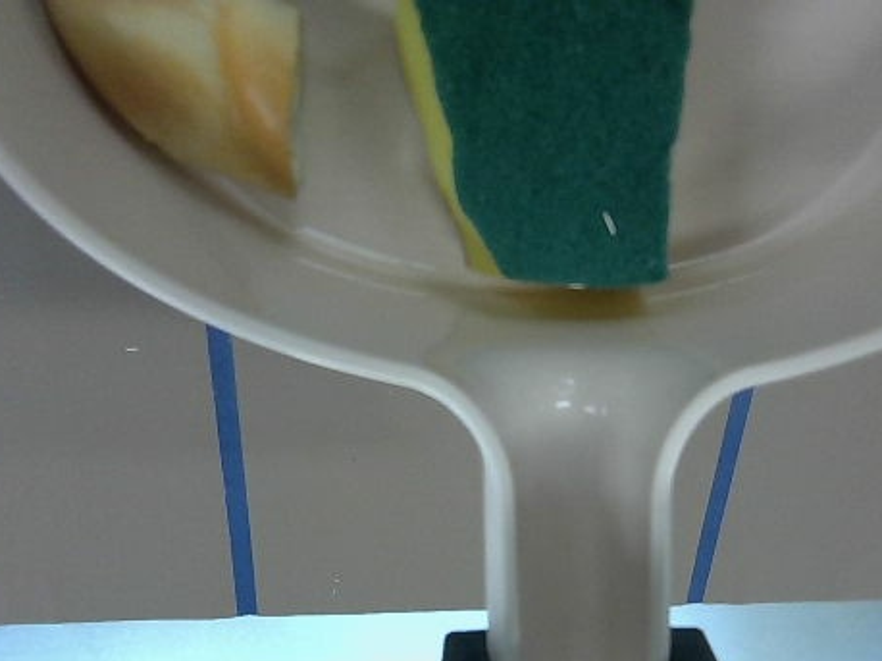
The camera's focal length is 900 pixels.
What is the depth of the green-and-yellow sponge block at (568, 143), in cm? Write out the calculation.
True size ≈ 4.9 cm
Edges: (428, 143), (673, 143)
Size in the image = 673 − 428 = 245 px
Depth = focal length × true size ÷ size in the image = 900 × 4.9 ÷ 245 = 18.0 cm
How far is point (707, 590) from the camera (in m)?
0.497
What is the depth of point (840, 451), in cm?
45.8
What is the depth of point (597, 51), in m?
0.176
